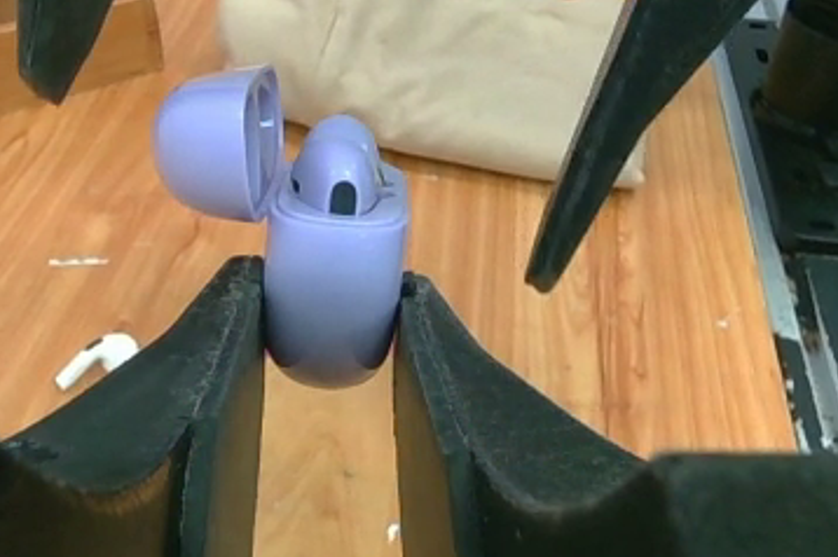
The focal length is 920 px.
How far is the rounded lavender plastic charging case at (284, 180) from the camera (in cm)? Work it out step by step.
Actual size ≈ 4.5 cm
Edges: (219, 76), (387, 346)
Size in the image = √((387 - 219)² + (346 - 76)²) = 318 px
Depth = focal length × actual size / size in the image = 920 × 4.5 / 318 = 13.0 cm
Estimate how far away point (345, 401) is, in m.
0.344
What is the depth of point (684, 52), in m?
0.128
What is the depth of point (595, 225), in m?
0.418
